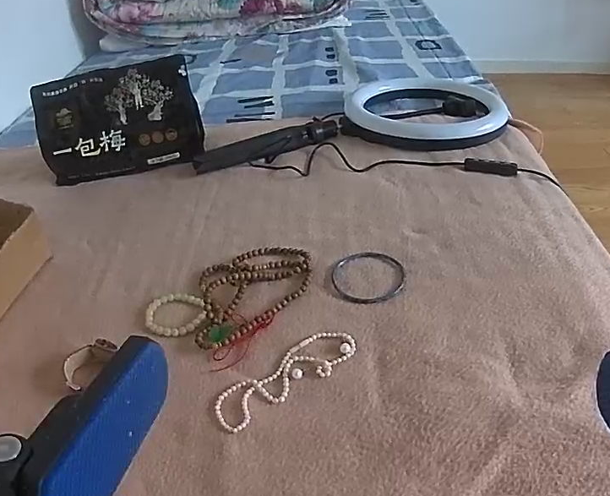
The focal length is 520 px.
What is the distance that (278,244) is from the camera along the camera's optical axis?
1.807ft

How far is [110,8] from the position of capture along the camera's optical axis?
121.3cm

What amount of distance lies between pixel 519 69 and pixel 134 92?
1.61 meters

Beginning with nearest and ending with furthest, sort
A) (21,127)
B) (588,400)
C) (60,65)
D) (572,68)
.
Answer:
(588,400), (21,127), (60,65), (572,68)

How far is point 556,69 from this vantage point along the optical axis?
5.836 ft

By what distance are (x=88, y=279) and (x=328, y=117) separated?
1.404 ft

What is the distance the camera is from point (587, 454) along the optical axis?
314mm

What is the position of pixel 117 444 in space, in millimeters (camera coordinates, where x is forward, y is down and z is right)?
(96, 40, -39)

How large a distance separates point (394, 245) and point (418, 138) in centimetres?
21.3

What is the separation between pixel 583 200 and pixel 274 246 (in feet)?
2.98

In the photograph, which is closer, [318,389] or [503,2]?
[318,389]

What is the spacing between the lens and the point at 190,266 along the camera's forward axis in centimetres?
53.5

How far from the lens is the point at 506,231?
0.53m

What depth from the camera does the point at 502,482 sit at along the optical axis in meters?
0.31

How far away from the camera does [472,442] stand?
34.1cm

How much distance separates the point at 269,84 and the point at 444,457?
32.14 inches

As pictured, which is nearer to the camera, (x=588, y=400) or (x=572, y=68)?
(x=588, y=400)

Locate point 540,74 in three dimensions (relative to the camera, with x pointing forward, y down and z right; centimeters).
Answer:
(178.5, -66.4, 90.5)

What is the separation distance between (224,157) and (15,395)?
408mm

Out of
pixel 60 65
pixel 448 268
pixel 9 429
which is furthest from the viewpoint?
pixel 60 65

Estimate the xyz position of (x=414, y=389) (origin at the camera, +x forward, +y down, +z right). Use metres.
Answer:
(0.389, 0.112, 0.082)

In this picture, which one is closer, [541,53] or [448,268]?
[448,268]

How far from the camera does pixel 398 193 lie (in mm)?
606
